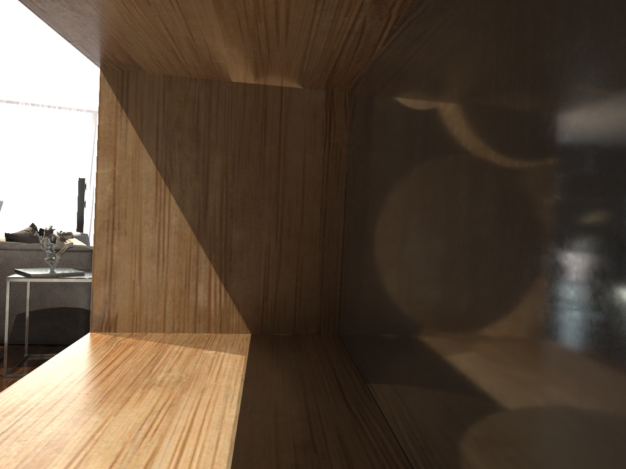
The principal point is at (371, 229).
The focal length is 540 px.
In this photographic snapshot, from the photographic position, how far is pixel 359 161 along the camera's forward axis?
54cm

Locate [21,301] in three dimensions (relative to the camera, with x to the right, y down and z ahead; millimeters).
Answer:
(-2323, 482, 3558)

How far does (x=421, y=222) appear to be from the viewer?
31cm

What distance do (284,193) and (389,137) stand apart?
24 centimetres

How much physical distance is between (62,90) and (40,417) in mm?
8278

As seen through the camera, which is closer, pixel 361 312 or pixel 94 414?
pixel 94 414

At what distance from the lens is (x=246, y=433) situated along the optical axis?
34 centimetres

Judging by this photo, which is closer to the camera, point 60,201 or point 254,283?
point 254,283

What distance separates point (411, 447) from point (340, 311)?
321 mm

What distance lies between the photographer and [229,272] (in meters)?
0.61

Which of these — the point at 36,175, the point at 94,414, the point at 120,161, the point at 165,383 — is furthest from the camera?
the point at 36,175

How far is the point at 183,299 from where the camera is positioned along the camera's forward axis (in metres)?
0.60

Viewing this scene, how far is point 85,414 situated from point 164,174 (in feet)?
0.98

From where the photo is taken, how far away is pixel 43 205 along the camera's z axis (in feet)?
28.1

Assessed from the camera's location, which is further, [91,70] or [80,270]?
[91,70]

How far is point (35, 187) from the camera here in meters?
8.48

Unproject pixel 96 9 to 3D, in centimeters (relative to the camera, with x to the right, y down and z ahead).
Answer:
(-20, -16, 40)

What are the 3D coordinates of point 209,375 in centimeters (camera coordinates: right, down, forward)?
(-14, 12, 45)

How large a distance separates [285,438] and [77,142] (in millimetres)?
9751

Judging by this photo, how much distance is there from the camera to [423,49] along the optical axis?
321 mm

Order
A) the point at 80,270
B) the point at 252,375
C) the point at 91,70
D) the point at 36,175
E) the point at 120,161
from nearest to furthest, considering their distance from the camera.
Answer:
1. the point at 252,375
2. the point at 120,161
3. the point at 80,270
4. the point at 91,70
5. the point at 36,175

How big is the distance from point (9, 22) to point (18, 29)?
17 centimetres

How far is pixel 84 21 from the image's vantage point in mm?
426
